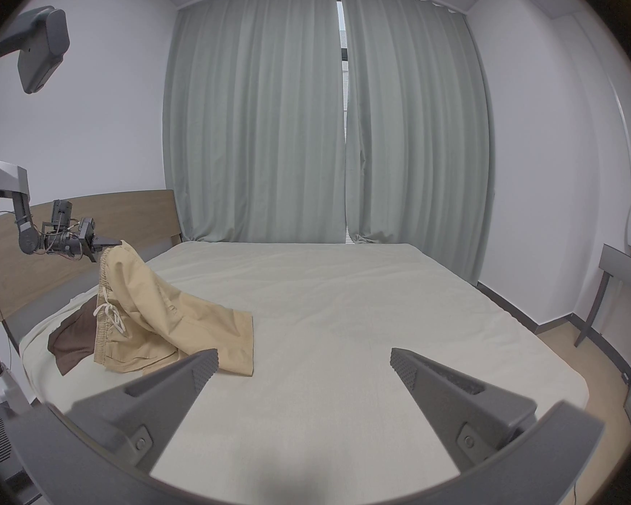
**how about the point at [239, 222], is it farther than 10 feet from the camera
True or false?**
false

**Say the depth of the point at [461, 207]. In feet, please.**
4.3 feet

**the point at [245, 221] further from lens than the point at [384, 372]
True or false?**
true

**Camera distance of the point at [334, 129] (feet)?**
4.0 feet

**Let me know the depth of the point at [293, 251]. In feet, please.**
4.1 feet

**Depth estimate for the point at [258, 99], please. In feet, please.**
3.7 feet

